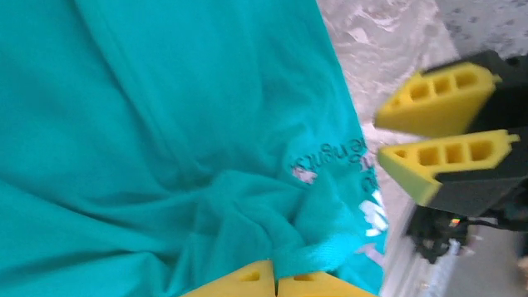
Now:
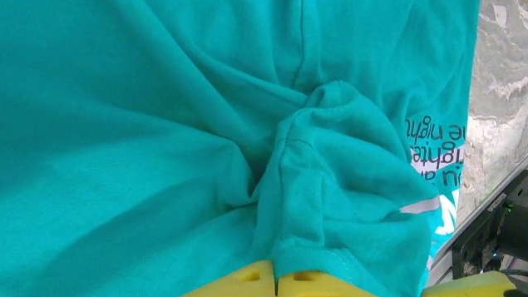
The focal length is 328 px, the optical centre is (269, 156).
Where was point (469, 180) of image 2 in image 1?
hidden
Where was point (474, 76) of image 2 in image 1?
[356, 92]
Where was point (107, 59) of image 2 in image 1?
[24, 240]
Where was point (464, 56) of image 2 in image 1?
[335, 84]
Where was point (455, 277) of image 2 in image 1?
[423, 256]
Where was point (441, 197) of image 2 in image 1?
[365, 203]
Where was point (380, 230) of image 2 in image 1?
hidden
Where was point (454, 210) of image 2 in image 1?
[380, 209]
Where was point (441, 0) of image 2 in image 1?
[292, 56]
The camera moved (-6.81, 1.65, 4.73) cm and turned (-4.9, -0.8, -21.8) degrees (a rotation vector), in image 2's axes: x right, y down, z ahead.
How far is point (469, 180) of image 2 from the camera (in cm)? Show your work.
Same point in image 1: hidden, so can't triangulate
Depth: about 35.0 cm
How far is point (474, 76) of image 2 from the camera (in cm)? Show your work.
Same point in image 1: (356, 92)
Lens distortion: small
Corrected for the turn = (356, 92) rotated by (4.9, 0.8, 21.8) degrees = (386, 102)
Shift in x = 386 - 474 = -88 px
Pixels from centre = 386 - 269 = 117 px
Depth = (focal length * move right - pixels from centre * move ahead) / shift = (328 * (-6.81) - 117 * 4.73) / (-88) = (-2233.68 - 553.41) / (-88) = -2787.09 / (-88) = 31.7 cm
